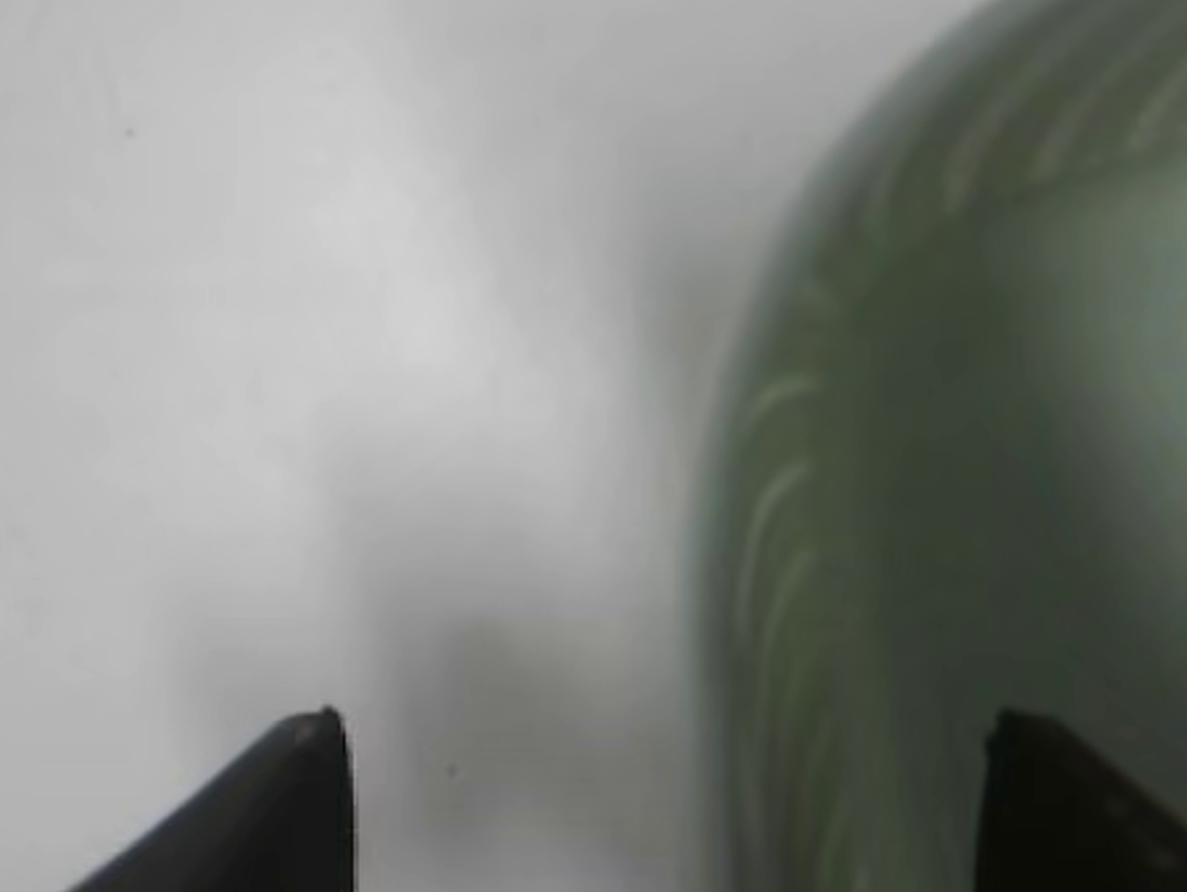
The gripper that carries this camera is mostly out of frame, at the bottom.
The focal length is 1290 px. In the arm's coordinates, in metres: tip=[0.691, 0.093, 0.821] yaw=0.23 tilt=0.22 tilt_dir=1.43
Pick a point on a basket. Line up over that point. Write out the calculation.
Basket: pixel (1111, 407)
Spot straight below the gripper: (616, 640)
Gap right in the image ≈ 0.063 m
Gap up in the image ≈ 0.036 m
Image right, in the arm's axes = (cos(yaw), sin(yaw)) = (cos(0.23), sin(0.23)) = (0.974, 0.228)
Image up, in the arm's axes = (-sin(yaw), cos(yaw)) = (-0.228, 0.974)
Move = gap right * image right + gap up * image up = 0.063 * (0.974, 0.228) + 0.036 * (-0.228, 0.974) = (0.053, 0.049) m
Target = tip + move = (0.691, 0.093) + (0.053, 0.049) = (0.744, 0.142) m
Distance to move = sqrt(0.053^2 + 0.049^2) = 0.072 m
Lined up already (within 0.02 m)? 0.072 >= 0.02, so no
